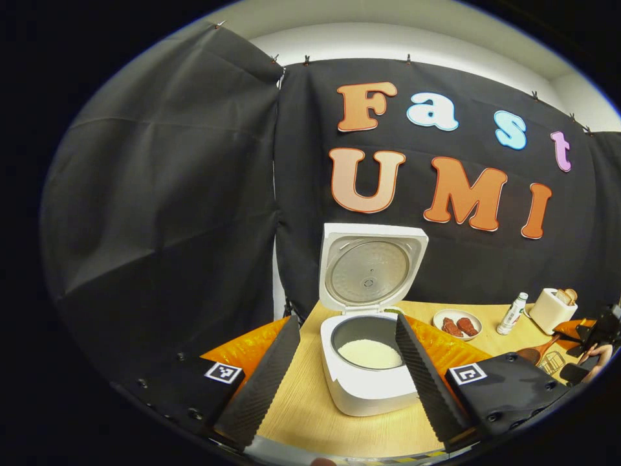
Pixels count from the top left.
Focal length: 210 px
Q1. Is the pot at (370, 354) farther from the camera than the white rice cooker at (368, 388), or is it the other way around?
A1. pot

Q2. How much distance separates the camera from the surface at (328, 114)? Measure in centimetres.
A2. 82.8

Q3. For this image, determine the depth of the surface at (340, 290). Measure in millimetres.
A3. 462

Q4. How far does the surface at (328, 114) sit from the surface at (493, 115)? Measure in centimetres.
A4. 80.2

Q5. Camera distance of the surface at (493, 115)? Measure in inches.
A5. 19.9

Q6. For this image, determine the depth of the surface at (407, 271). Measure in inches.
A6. 17.4

